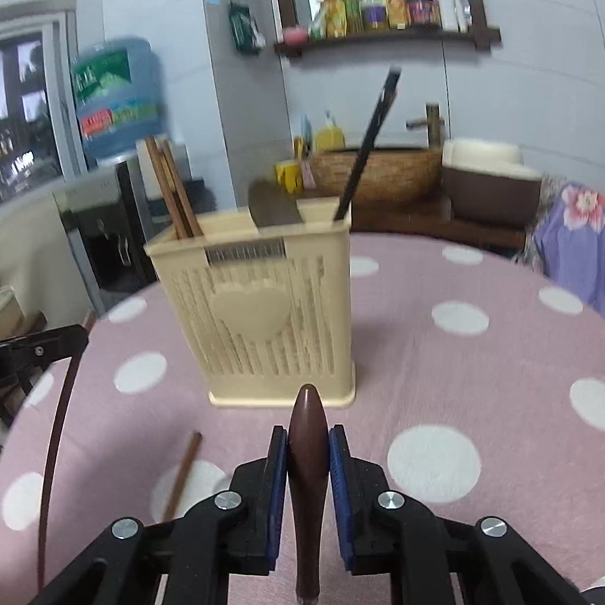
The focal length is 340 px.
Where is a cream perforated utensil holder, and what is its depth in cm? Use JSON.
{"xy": [259, 301], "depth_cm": 22.5}
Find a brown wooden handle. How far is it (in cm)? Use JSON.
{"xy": [307, 428], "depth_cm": 11.3}
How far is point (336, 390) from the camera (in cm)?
27.6
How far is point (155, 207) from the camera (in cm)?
79.4
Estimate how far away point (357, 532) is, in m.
0.07
